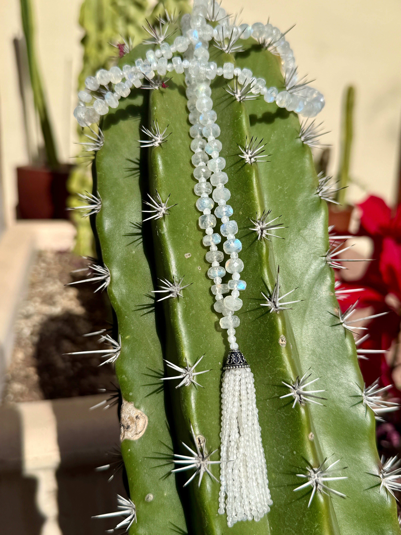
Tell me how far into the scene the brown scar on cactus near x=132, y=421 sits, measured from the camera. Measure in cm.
31cm.
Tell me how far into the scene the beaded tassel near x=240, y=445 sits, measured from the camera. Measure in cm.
29cm.
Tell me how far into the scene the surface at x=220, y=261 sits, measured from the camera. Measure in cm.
31cm.
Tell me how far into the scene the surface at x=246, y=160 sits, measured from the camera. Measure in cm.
31cm.
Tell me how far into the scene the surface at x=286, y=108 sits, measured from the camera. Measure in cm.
33cm.
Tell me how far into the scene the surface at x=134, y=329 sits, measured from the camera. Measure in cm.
31cm.
